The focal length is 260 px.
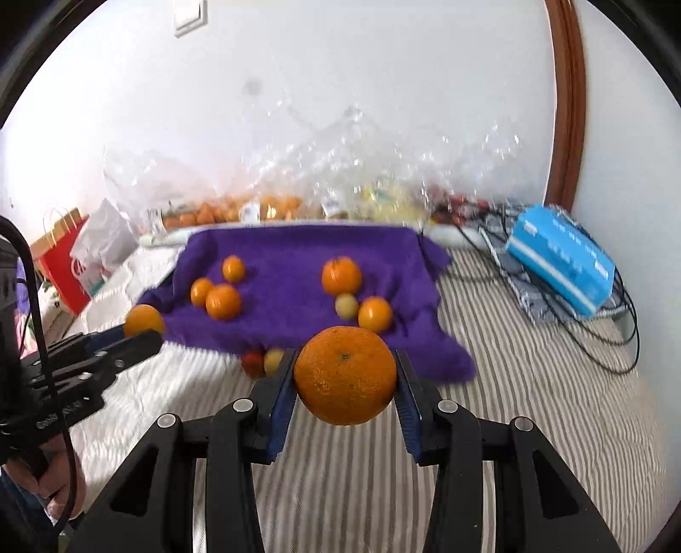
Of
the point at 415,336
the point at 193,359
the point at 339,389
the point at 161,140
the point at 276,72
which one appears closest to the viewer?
the point at 339,389

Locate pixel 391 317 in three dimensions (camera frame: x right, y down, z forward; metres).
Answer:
(0.043, 0.026, 0.241)

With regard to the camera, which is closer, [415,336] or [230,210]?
[415,336]

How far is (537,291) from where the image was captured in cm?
26.3

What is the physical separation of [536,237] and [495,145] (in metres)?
0.21

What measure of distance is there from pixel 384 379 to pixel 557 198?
625 millimetres

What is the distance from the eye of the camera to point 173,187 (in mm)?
405

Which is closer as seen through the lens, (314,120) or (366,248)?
(366,248)

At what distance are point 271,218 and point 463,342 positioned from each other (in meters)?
0.36

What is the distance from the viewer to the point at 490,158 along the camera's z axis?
36.6cm

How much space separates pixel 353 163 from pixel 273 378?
0.40 m

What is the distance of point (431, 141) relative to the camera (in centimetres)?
42.7

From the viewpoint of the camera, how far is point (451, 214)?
1.187 ft

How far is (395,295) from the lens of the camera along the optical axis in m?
0.29

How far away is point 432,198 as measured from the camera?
355 millimetres

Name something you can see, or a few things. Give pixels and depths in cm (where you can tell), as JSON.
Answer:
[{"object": "small yellow-green fruit", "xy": [345, 305], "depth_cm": 26.0}, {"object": "bedspread", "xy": [532, 404], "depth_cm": 17.4}, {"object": "towel", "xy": [297, 252], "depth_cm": 37.6}, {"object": "blue box", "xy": [561, 259], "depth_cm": 23.3}, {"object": "red paper bag", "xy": [60, 259]}, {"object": "red fruit", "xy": [251, 362], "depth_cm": 21.6}]

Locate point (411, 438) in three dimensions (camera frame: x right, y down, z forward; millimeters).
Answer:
(22, 49, 74)

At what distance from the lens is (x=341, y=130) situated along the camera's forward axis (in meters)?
0.41
